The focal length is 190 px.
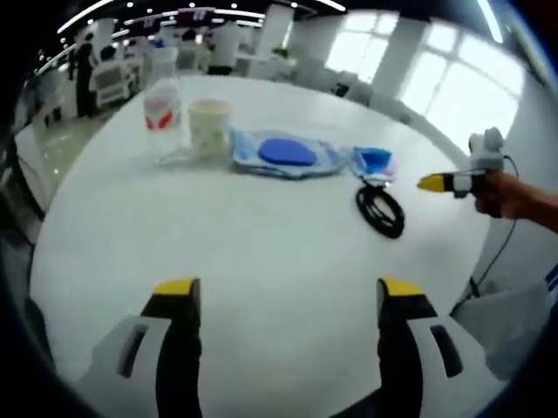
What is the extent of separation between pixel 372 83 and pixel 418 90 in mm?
884

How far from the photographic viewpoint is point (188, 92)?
482 mm

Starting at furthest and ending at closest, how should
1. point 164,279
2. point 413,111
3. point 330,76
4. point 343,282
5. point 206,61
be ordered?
point 330,76, point 413,111, point 206,61, point 343,282, point 164,279

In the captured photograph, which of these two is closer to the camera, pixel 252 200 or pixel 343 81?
pixel 252 200

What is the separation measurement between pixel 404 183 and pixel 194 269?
49.8 centimetres

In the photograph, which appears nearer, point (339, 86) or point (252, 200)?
point (252, 200)

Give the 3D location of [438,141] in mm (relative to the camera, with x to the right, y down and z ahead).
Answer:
(1944, -818, 1645)

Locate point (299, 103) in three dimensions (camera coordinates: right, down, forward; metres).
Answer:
(0.052, -0.401, 0.645)

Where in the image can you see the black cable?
(381, 211)

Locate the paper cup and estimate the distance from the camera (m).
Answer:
(210,126), 0.226 m

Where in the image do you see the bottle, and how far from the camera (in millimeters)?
(162,109), 173 millimeters

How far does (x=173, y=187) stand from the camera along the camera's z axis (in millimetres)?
216

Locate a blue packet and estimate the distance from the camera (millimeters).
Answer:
(375, 163), 395 millimeters

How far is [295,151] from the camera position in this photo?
0.331 m

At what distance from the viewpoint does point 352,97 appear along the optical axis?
1983mm

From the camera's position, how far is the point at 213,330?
0.124 m

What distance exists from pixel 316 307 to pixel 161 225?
189 mm

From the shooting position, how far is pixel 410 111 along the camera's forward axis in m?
1.951

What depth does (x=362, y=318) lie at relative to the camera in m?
0.163

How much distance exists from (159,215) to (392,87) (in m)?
3.251

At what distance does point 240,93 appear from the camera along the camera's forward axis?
565 mm
